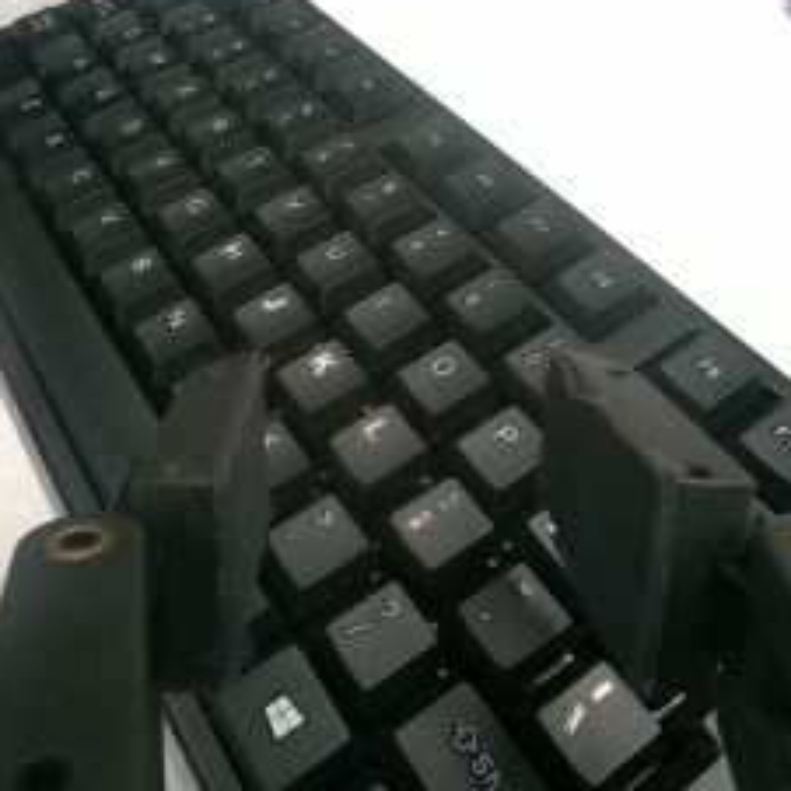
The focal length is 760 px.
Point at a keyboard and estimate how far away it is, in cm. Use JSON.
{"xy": [208, 194], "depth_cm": 18.2}
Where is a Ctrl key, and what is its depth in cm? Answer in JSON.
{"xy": [456, 747], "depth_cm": 11.1}
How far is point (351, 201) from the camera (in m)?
0.176
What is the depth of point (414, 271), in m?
0.162
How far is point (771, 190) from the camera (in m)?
0.202
